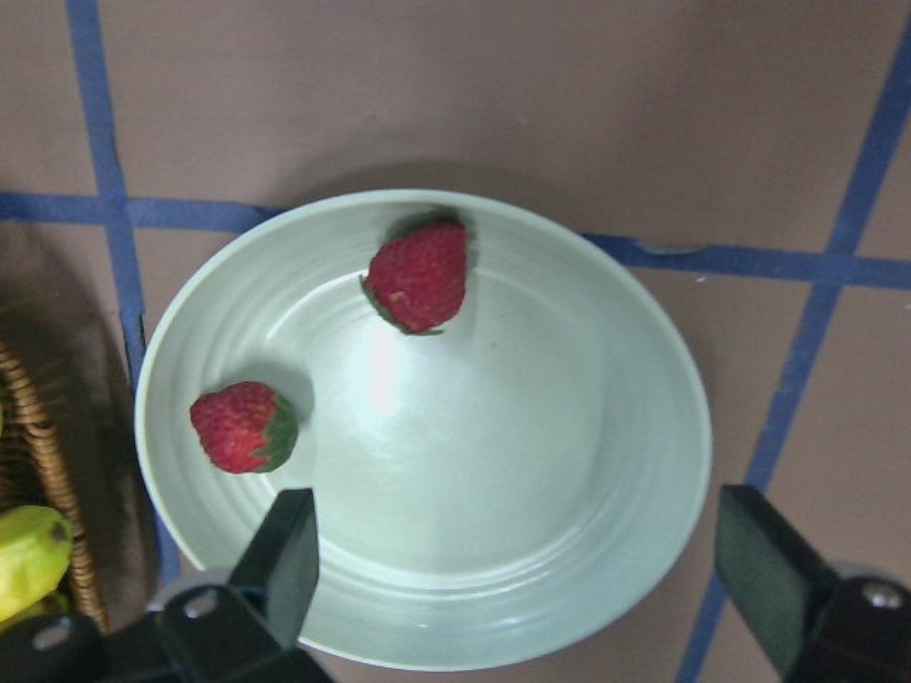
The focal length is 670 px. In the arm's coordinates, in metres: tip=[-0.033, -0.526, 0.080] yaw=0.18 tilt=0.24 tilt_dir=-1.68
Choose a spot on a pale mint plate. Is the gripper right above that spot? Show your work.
Pale mint plate: at (541, 511)
Where the gripper would land: (520, 355)
Offset right in the image ≈ 0.009 m
Offset up in the image ≈ -0.068 m
Image right, in the arm's axes = (cos(yaw), sin(yaw)) = (cos(0.18), sin(0.18)) = (0.984, 0.179)
Image up, in the arm's axes = (-sin(yaw), cos(yaw)) = (-0.179, 0.984)
Move = offset right · image right + offset up · image up = 0.009 · (0.984, 0.179) + (-0.068) · (-0.179, 0.984) = (0.021, -0.065) m
New position = tip + move = (-0.033, -0.526) + (0.021, -0.065) = (-0.012, -0.591) m
Distance to move = √(0.021² + (-0.065)²) = 0.068 m
Lined up (within 0.02 m)? 0.068 ≥ 0.02, so no
